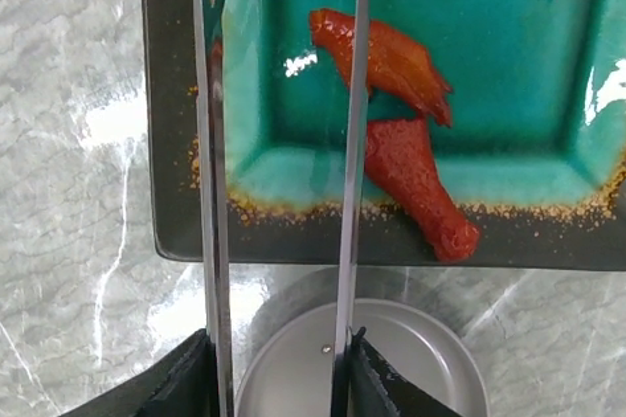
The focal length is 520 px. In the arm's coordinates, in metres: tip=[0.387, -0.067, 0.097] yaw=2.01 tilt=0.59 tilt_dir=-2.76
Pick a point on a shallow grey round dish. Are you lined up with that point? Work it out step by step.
Shallow grey round dish: at (285, 391)
Where the gripper would land: (284, 267)
Offset right in the picture ≈ 0.000 m
Offset up in the picture ≈ -0.056 m
Picture right, in the arm's axes = (cos(yaw), sin(yaw)) = (cos(2.01), sin(2.01)) = (-0.425, 0.905)
Picture up, in the arm's axes = (-sin(yaw), cos(yaw)) = (-0.905, -0.425)
Move = offset right * picture right + offset up * picture up = 0.000 * (-0.425, 0.905) + (-0.056) * (-0.905, -0.425) = (0.051, 0.024) m
New position = tip + move = (0.387, -0.067) + (0.051, 0.024) = (0.438, -0.043) m
Distance to move = sqrt(0.051^2 + 0.024^2) = 0.056 m
Lined up (within 0.02 m)? 0.056 >= 0.02, so no
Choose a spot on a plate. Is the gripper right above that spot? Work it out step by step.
Plate: at (582, 99)
Where the gripper would land: (284, 267)
Offset right in the picture ≈ 0.115 m
Offset up in the picture ≈ 0.072 m
Picture right, in the arm's axes = (cos(yaw), sin(yaw)) = (cos(2.01), sin(2.01)) = (-0.425, 0.905)
Picture up, in the arm's axes = (-sin(yaw), cos(yaw)) = (-0.905, -0.425)
Move = offset right * picture right + offset up * picture up = 0.115 * (-0.425, 0.905) + 0.072 * (-0.905, -0.425) = (-0.114, 0.073) m
New position = tip + move = (0.387, -0.067) + (-0.114, 0.073) = (0.273, 0.006) m
Distance to move = sqrt((-0.114)^2 + 0.073^2) = 0.135 m
Lined up (within 0.02 m)? 0.135 >= 0.02, so no
